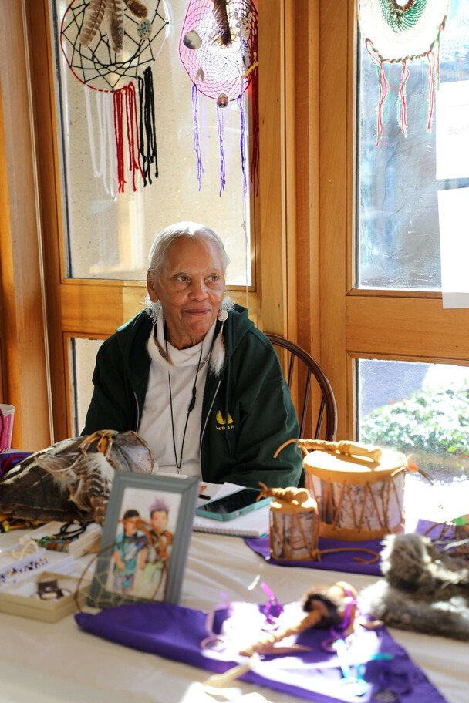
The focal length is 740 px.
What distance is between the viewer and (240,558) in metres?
1.27

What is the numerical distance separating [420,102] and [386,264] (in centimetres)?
50

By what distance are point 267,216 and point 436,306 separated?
0.62 meters

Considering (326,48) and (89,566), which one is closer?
(89,566)

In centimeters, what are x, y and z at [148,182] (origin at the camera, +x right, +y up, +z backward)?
(-32, 63, -278)

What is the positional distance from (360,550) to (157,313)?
114cm

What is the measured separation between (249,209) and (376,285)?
0.51 meters

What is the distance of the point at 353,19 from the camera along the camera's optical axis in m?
2.31

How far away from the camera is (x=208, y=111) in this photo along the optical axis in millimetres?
2592

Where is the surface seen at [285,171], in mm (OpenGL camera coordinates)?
(164, 586, -2414)

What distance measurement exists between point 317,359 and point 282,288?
286mm

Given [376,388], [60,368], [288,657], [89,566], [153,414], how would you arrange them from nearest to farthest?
1. [288,657]
2. [89,566]
3. [153,414]
4. [376,388]
5. [60,368]

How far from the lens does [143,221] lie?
2.82 m

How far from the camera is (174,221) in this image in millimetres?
2748

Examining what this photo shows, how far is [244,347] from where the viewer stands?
2.07 meters

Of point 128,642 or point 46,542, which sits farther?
point 46,542

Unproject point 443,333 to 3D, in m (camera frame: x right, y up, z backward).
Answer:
(0.64, 0.06, -2.29)

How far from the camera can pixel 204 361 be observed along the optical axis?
2070 mm

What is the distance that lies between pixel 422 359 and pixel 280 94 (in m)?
0.95

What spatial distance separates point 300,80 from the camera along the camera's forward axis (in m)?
2.40

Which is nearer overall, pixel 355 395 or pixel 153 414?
pixel 153 414

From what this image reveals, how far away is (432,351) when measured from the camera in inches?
91.4

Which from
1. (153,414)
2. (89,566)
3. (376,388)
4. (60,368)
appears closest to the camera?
(89,566)
